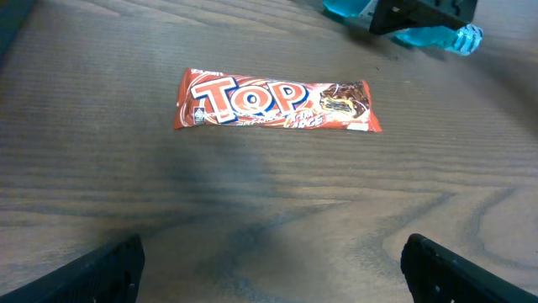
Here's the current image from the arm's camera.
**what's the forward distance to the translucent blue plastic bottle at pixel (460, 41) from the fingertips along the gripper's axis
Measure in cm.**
23.3

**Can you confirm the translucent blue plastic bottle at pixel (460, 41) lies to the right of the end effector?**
yes

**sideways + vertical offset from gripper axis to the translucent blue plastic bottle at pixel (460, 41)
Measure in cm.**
19.8 right, then 5.2 up

